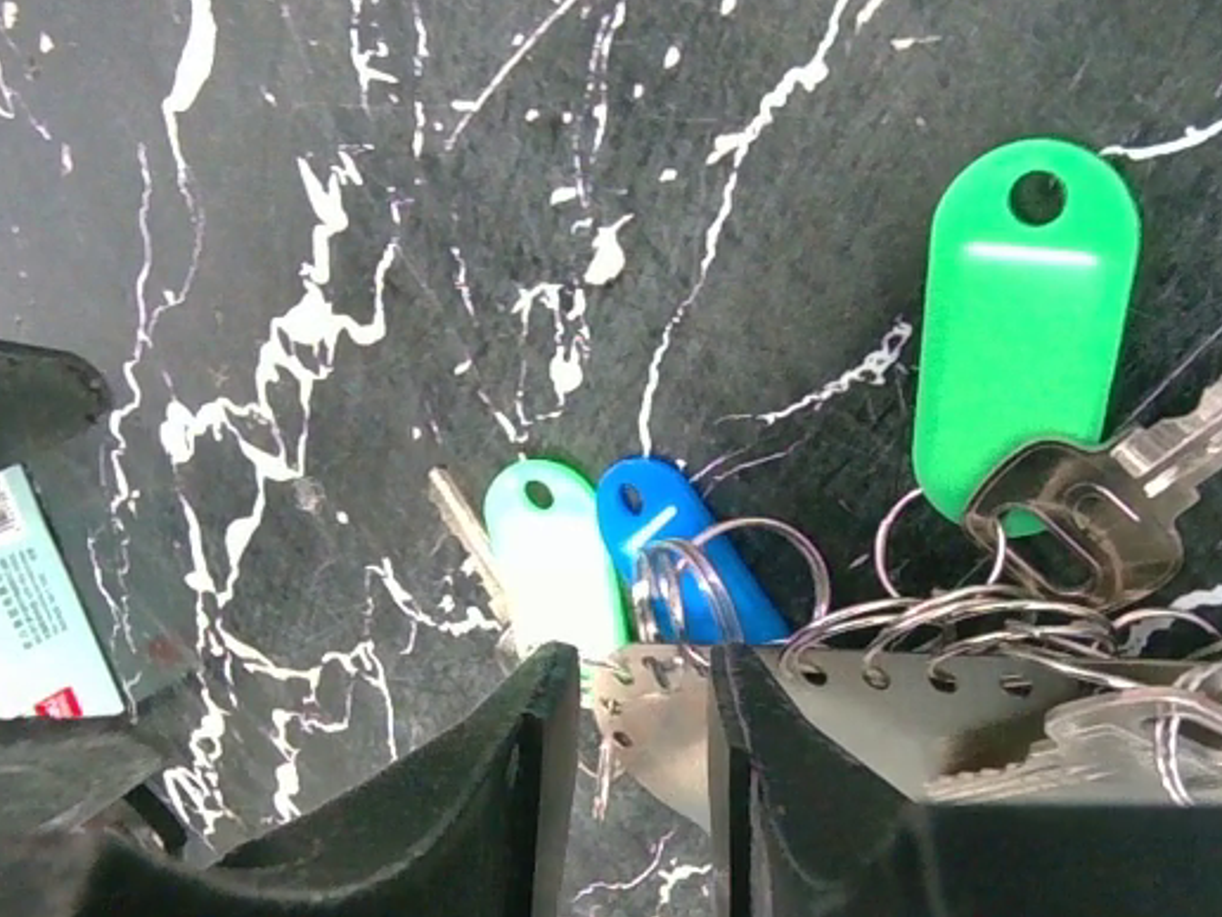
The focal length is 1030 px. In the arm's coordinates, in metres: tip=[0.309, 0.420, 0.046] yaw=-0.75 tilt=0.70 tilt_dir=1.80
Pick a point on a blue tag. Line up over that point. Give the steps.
Blue tag: pixel (650, 505)
Going straight down, the gripper lands at: (707, 606)
Gap right in the picture ≈ -0.014 m
Gap up in the picture ≈ 0.013 m
Picture right, in the arm's axes = (cos(yaw), sin(yaw)) = (cos(-0.75), sin(-0.75)) = (0.732, -0.682)
Picture up, in the arm's axes = (-sin(yaw), cos(yaw)) = (0.682, 0.732)
Move = gap right * picture right + gap up * picture up = -0.014 * (0.732, -0.682) + 0.013 * (0.682, 0.732) = (-0.001, 0.019) m
Target = tip + move = (0.309, 0.420) + (-0.001, 0.019) = (0.308, 0.439) m
Distance to move = sqrt((-0.001)^2 + 0.019^2) = 0.019 m
Lined up before the move (within 0.02 m)? 0.019 < 0.02, so yes
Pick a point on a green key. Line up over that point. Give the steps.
Green key: pixel (1033, 245)
Going straight down, the gripper lands at: (707, 606)
Gap right in the picture ≈ 0.041 m
Gap up in the picture ≈ 0.062 m
Picture right, in the arm's axes = (cos(yaw), sin(yaw)) = (cos(-0.75), sin(-0.75)) = (0.732, -0.682)
Picture up, in the arm's axes = (-sin(yaw), cos(yaw)) = (0.682, 0.732)
Move = gap right * picture right + gap up * picture up = 0.041 * (0.732, -0.682) + 0.062 * (0.682, 0.732) = (0.072, 0.017) m
Target = tip + move = (0.309, 0.420) + (0.072, 0.017) = (0.381, 0.437) m
Distance to move = sqrt(0.072^2 + 0.017^2) = 0.074 m
Lined up before the move (within 0.02 m)? 0.074 >= 0.02, so no
